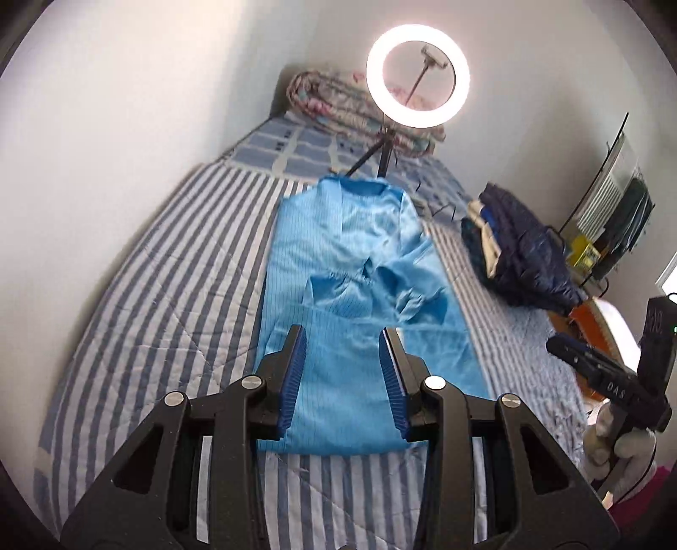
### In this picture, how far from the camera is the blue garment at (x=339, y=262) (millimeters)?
approx. 374 millimetres

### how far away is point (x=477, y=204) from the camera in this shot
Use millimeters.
approx. 619 millimetres

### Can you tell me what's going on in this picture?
A two-fingered gripper faces a garment laid out on a striped bed cover, with a lit ring light on a tripod and a pile of folded bedding behind it.

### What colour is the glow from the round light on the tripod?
Bright white

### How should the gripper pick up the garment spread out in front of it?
Pinch the fabric gently at an edge and lift slowly so it doesn't bunch up.

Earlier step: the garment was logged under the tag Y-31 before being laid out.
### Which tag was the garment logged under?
Y-31

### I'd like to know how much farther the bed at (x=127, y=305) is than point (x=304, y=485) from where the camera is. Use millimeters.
approx. 50 millimetres

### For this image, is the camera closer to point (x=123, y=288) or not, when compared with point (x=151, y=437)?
no

